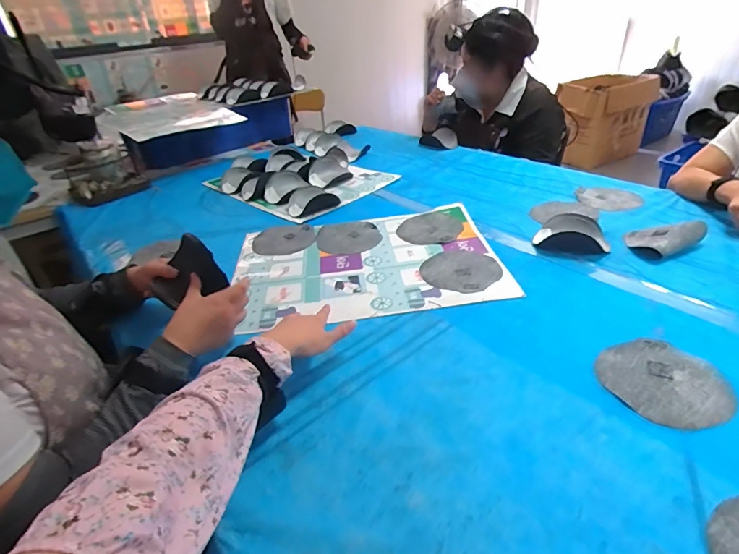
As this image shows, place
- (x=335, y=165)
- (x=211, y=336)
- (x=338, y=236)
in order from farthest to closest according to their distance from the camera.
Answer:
(x=335, y=165) > (x=338, y=236) > (x=211, y=336)

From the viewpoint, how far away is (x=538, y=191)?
1.098 metres

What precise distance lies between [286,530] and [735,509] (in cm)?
44.0

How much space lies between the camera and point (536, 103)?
4.718ft

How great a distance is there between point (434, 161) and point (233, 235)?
68.7cm

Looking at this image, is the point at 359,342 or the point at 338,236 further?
the point at 338,236

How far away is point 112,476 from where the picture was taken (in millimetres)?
294

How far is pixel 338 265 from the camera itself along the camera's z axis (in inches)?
33.99

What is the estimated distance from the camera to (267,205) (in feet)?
4.053

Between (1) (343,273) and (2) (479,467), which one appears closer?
(2) (479,467)

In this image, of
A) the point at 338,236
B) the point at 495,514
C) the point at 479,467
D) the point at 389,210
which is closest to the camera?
the point at 495,514

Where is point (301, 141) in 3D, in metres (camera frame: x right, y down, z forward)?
(-0.279, -0.554, 1.715)

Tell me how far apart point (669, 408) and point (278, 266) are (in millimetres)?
698

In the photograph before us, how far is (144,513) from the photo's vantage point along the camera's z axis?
0.926ft

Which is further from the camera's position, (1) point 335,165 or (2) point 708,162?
(1) point 335,165

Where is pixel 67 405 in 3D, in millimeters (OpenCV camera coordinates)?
(-395, 168, 549)

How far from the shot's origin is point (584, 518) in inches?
16.26

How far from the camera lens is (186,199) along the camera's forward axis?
1394 millimetres

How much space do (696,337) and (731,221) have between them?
403mm

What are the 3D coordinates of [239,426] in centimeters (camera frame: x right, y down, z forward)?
(-12.8, 14.8, 41.5)

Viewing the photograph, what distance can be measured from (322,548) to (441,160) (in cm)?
118.9

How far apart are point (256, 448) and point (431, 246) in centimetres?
53.4

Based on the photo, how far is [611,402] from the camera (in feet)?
1.708
